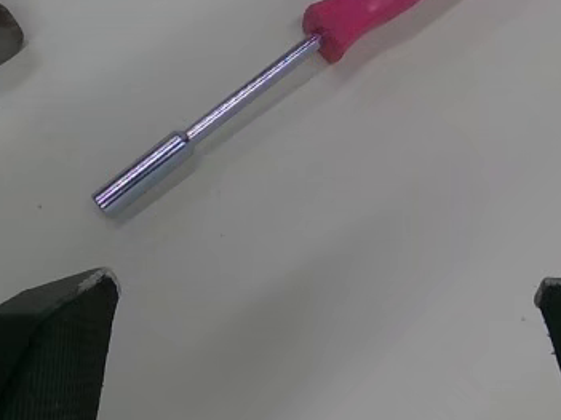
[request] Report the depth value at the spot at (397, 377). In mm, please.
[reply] about 195 mm
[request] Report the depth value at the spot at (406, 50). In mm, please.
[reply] about 208 mm
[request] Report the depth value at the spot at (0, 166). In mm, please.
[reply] about 187 mm
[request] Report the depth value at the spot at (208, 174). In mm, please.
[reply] about 196 mm
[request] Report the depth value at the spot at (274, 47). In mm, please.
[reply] about 202 mm
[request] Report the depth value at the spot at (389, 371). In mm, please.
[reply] about 195 mm
